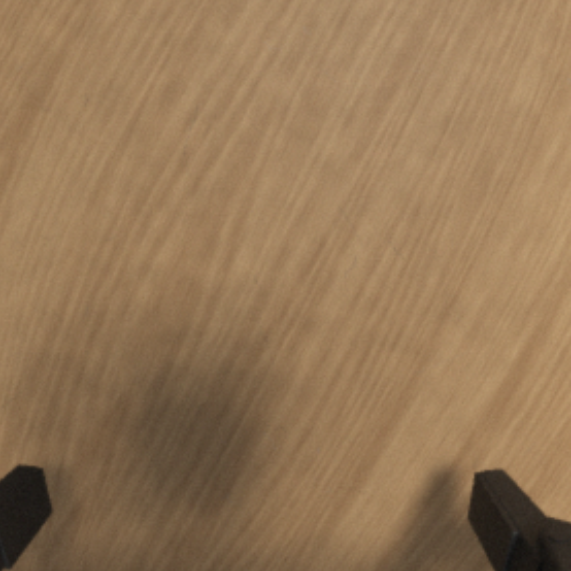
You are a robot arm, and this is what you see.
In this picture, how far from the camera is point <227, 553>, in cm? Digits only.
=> 13.6
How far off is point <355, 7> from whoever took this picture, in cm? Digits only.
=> 11.3
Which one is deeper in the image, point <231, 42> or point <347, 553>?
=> point <347, 553>
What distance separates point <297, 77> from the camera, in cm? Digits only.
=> 11.6
